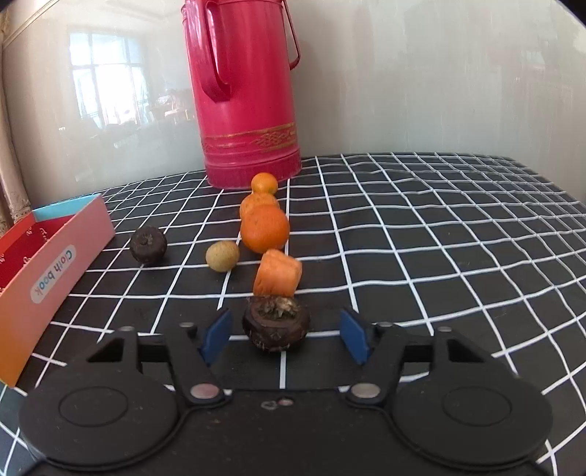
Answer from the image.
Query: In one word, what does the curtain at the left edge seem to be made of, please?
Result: Fabric
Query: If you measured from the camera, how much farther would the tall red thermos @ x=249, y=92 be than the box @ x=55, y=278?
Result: 109 millimetres
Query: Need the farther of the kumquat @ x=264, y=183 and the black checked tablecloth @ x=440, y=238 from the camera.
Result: the kumquat
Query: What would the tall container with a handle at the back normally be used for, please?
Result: Holding and pouring drinks
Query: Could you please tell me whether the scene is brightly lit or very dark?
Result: Brightly lit
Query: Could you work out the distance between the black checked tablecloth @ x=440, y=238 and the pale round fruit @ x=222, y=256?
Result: 189 millimetres
